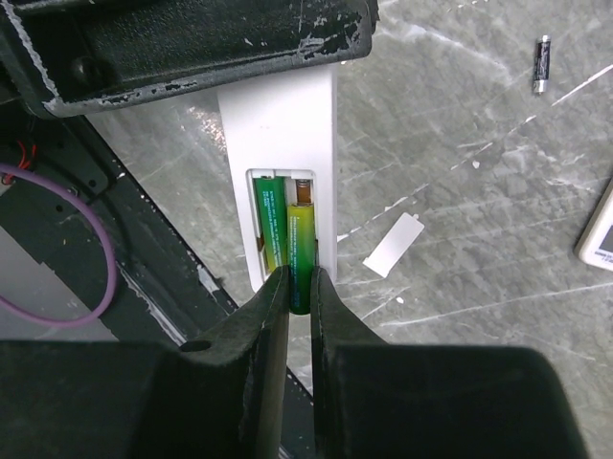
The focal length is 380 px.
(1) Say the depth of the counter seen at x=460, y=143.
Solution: 32.2 centimeters
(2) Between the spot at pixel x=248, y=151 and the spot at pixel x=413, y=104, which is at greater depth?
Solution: the spot at pixel x=413, y=104
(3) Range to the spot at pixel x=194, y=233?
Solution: 34.6 centimeters
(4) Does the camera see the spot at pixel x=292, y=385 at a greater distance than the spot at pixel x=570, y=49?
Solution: yes
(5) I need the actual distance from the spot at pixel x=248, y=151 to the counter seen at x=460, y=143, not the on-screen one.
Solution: 25.2 centimeters
